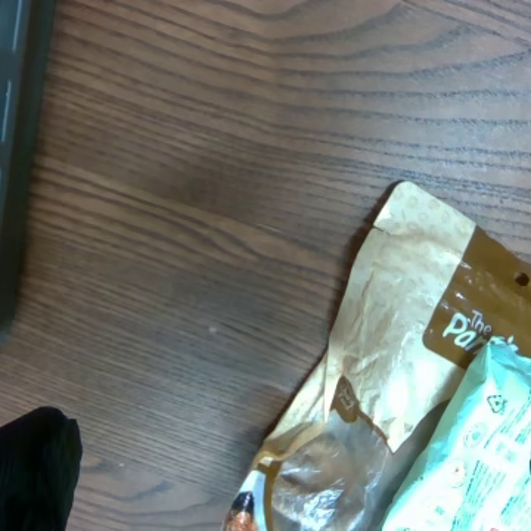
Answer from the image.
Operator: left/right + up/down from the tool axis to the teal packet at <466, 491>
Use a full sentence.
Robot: The gripper is lined up with the teal packet at <466, 491> once it moves 7.6 centimeters right and 11.3 centimeters down.
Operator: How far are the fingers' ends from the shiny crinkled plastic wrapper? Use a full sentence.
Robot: The straight-line distance between the gripper tips and the shiny crinkled plastic wrapper is 14.2 centimeters.
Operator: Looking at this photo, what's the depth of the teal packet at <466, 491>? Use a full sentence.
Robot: The teal packet at <466, 491> has a depth from the camera of 21.4 centimeters.
